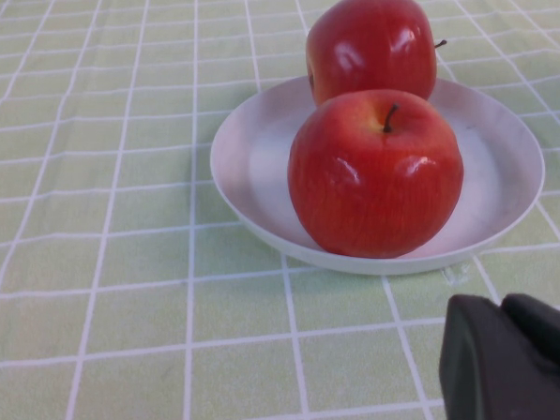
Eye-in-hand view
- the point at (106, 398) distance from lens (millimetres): 240
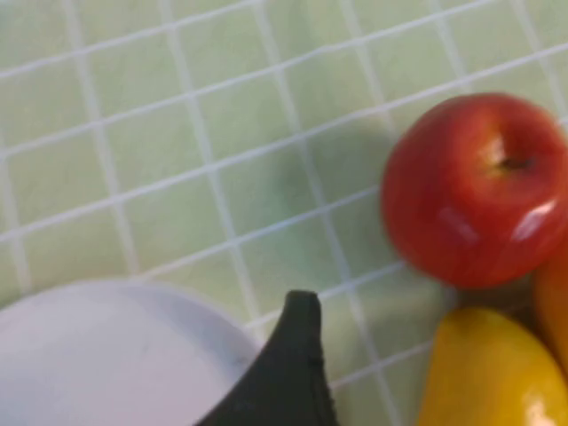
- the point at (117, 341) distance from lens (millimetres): 251
